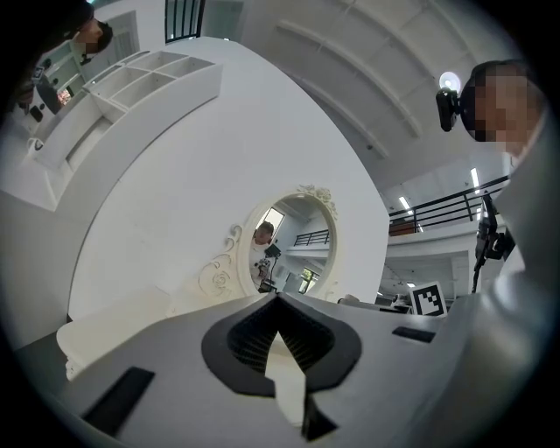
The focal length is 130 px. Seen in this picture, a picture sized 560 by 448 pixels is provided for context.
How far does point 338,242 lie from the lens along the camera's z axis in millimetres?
717

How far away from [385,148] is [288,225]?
504.7cm

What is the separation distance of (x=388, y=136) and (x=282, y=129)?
15.061 ft

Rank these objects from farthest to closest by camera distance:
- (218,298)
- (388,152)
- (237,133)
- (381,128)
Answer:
(388,152) > (381,128) > (237,133) > (218,298)

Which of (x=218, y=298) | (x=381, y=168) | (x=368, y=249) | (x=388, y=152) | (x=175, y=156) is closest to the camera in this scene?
(x=218, y=298)

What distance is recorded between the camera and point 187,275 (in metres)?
0.450

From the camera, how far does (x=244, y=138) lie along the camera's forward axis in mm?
673

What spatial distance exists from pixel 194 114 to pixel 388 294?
7664 millimetres

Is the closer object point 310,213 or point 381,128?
point 310,213

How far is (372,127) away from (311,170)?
4436 mm

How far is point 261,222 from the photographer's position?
59.7cm

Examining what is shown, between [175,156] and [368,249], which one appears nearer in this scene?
[175,156]

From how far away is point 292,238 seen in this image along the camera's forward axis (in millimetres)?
684

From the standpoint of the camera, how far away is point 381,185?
4.267 m

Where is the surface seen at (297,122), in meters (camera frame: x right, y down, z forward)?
(0.133, -0.795, 0.873)

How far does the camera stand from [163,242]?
44.5cm

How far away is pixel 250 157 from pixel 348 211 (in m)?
0.722

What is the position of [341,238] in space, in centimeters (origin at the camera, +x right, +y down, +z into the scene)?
(36.5, 8.4, 73.7)

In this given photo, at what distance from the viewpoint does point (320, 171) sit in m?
0.836

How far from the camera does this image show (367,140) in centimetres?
346.7

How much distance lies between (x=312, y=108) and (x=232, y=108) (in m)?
0.790

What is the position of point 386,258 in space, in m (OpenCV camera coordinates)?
(2.389, 0.771, 2.456)

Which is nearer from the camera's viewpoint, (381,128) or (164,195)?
(164,195)
